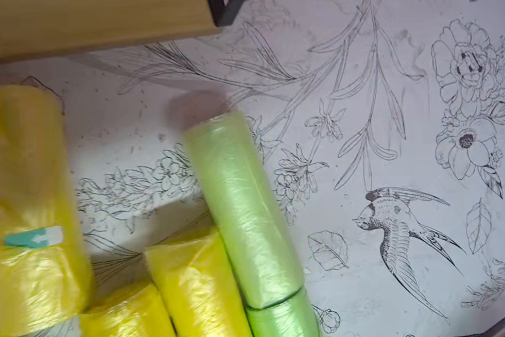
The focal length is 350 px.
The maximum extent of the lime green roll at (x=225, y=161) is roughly 13.2 cm.
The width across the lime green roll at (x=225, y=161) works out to 4.6 cm.
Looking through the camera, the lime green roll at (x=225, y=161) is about 24.6 cm away.
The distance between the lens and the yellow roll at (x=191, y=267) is 23.2 cm.
